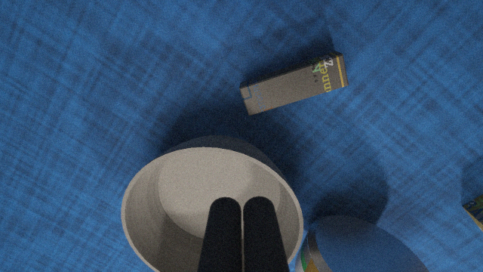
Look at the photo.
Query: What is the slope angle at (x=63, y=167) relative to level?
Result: approximately 0°
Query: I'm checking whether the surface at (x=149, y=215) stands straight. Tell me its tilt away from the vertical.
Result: approximately 16°
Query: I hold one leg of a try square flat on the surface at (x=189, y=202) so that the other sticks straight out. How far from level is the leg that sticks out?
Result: approximately 90°
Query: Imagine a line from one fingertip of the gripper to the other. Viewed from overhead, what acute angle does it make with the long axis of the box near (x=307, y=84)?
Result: approximately 18°
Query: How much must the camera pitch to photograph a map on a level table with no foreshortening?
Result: approximately 24°
